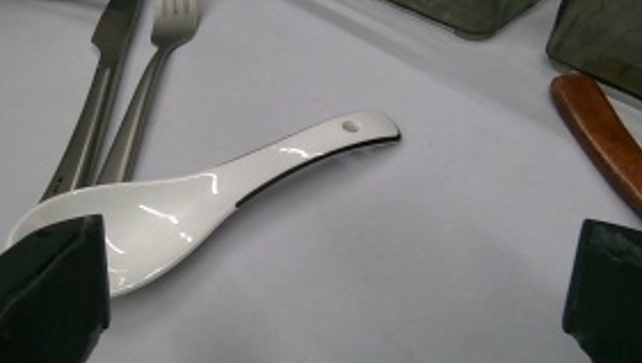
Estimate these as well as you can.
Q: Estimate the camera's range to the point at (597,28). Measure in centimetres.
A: It's roughly 18.5 centimetres from the lens.
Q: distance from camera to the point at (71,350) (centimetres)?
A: That's 7.1 centimetres.
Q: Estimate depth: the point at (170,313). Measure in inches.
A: 5.7 inches, roughly.
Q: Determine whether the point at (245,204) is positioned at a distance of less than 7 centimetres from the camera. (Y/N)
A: N
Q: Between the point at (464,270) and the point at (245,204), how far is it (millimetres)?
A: 74 millimetres or so.
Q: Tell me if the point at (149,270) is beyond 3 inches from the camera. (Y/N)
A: Y
